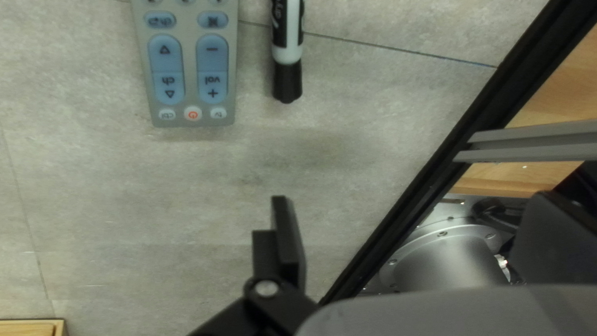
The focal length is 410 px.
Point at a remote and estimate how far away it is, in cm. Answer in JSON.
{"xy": [192, 79], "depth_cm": 21.0}
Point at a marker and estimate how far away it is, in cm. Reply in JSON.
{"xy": [287, 52], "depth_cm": 21.1}
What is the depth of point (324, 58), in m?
0.234
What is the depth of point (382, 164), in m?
0.310
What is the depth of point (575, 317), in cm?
7.6
